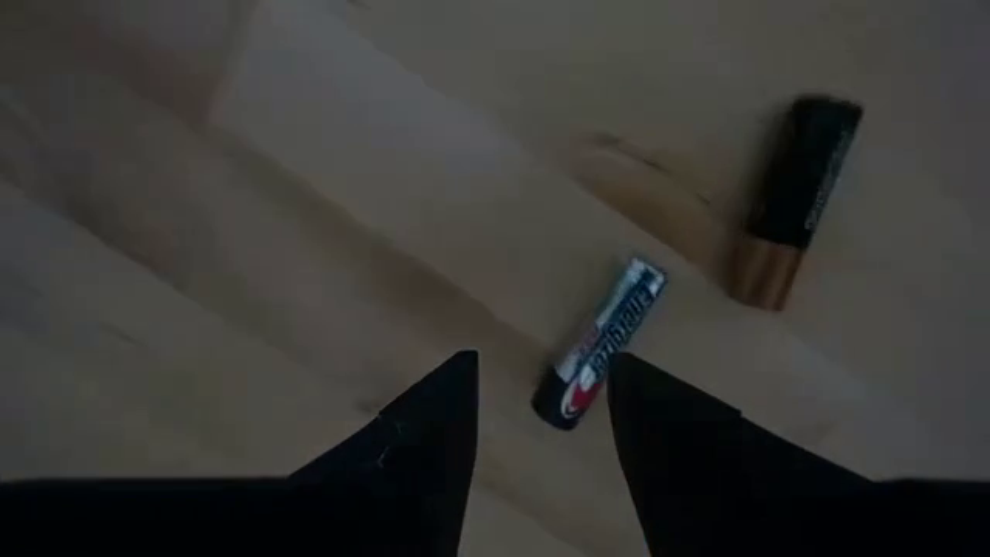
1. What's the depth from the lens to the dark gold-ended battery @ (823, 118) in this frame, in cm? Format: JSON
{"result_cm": 11}
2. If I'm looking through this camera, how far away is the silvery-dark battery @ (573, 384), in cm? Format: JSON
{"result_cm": 13}
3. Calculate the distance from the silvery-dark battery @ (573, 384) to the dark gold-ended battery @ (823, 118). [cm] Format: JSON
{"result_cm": 9}
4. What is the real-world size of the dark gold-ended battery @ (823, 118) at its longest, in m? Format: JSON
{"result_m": 0.05}
